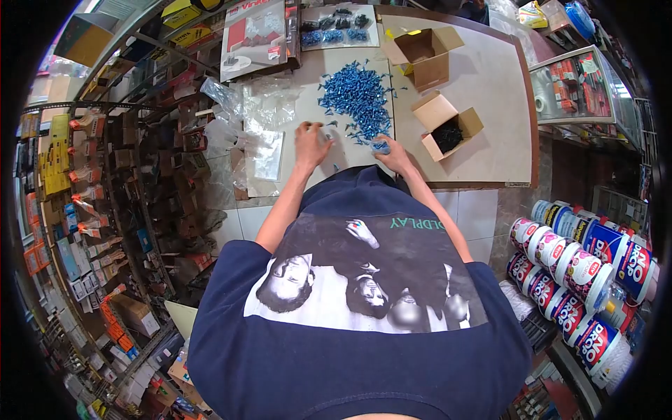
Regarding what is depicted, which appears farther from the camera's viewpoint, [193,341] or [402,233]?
[402,233]

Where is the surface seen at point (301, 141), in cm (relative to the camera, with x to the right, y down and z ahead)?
(-9.4, -17.1, 52.4)

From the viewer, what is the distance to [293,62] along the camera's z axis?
0.508 meters

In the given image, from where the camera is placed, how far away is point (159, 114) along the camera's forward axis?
3.565 ft

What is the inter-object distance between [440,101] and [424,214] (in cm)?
39.9

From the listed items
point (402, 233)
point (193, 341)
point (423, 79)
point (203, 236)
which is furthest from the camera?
point (203, 236)

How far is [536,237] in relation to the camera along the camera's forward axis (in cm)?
109.9

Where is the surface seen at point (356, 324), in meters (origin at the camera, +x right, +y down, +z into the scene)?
(0.016, 0.100, 0.169)

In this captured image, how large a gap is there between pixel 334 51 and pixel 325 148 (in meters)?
0.335

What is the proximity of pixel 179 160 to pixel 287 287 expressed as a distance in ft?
5.390

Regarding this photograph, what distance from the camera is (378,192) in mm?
340

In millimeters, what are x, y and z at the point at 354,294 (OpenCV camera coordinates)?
(16, 83, 198)

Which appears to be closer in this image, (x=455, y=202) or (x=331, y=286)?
(x=331, y=286)

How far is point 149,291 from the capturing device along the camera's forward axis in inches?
47.11

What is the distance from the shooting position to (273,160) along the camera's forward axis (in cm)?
63.6

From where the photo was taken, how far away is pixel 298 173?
0.492 metres

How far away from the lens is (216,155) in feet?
4.467

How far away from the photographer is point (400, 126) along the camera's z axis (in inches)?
23.54

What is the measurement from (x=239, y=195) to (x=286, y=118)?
29.4 centimetres

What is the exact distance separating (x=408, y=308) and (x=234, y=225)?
158.4 cm

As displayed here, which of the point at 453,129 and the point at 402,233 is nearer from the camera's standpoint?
the point at 402,233

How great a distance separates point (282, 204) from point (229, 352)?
339 millimetres

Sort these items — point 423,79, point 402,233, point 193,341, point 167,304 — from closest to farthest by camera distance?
point 193,341 < point 402,233 < point 423,79 < point 167,304
